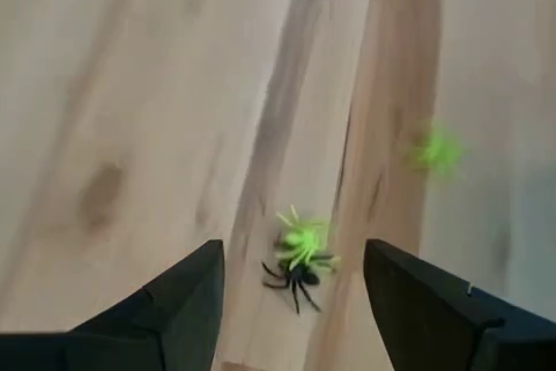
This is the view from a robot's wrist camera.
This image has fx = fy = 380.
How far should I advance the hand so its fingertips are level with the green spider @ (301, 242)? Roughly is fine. 0.06 m
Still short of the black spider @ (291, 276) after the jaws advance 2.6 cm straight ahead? yes
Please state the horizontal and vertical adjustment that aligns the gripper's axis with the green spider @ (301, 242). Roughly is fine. 0.01 m right / 0.03 m down
